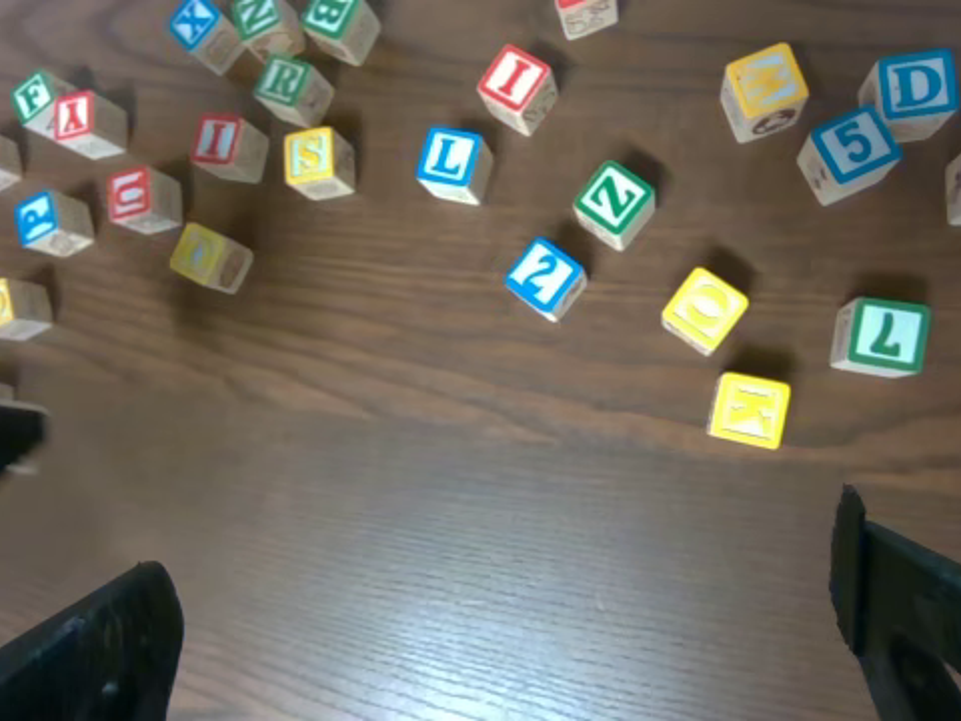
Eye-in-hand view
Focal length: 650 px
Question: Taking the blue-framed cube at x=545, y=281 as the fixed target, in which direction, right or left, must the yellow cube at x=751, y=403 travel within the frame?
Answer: left

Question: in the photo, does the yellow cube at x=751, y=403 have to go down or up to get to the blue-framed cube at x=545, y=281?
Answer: up

